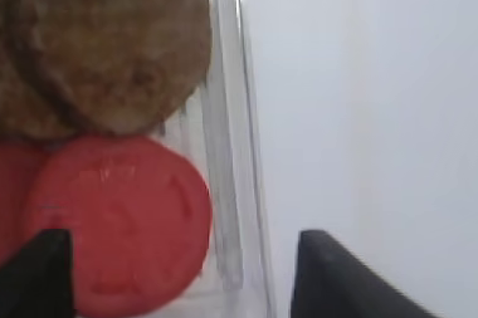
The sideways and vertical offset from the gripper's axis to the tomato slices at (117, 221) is 2.8cm to the left and 5.6cm down.
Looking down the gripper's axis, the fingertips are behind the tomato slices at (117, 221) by 12.6cm.
